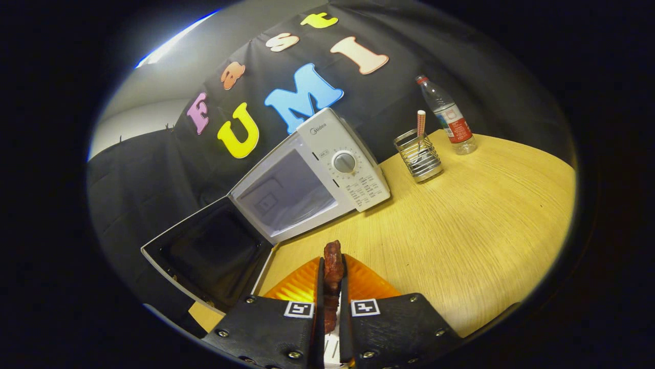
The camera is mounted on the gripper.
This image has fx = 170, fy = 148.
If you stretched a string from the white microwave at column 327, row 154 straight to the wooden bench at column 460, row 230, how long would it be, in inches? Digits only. 10.4
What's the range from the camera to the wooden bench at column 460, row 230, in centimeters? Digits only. 15.4
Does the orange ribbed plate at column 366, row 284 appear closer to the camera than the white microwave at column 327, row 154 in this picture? Yes.
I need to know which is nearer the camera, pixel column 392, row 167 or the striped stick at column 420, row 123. striped stick at column 420, row 123
